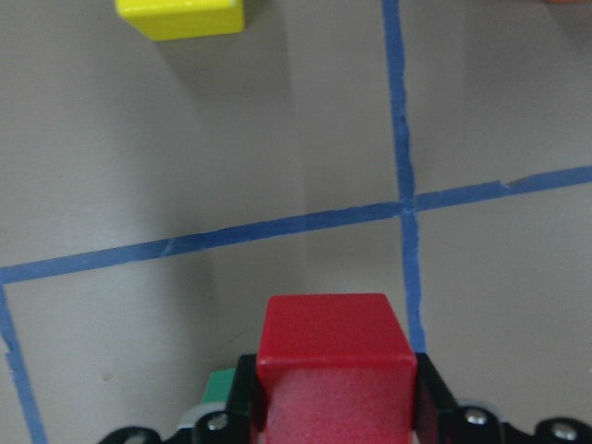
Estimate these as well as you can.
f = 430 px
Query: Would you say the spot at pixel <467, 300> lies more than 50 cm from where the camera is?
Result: no
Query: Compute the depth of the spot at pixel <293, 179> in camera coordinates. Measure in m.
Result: Estimated at 0.231 m.
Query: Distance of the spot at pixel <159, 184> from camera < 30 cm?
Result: yes
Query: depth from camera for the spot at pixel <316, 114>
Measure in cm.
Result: 22.6 cm from the camera.
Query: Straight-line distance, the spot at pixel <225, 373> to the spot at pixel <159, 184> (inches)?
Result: Looks like 4.4 in.
